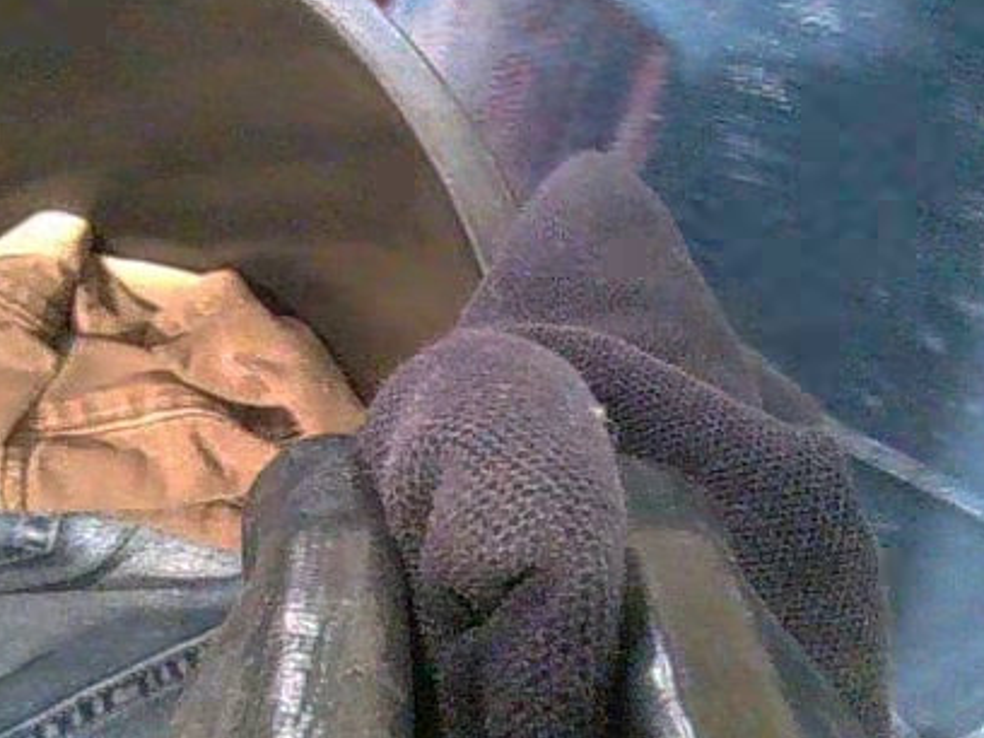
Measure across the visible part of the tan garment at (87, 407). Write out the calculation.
Actual size: about 8.3 cm
Endpoints: (73, 512), (109, 256)
Size in pixels = sqrt((109 - 73)^2 + (512 - 256)^2) = 259 px
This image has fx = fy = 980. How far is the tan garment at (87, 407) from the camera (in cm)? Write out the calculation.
Distance from the camera = focal length * actual size / size in pixels = 980 * 8.3 / 259 = 31.4 cm
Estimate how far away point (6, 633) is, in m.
0.272
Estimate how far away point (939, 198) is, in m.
0.261
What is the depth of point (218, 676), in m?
0.064
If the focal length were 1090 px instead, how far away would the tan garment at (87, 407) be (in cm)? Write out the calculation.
Distance from the camera = focal length * actual size / size in pixels = 1090 * 8.3 / 259 = 34.9 cm
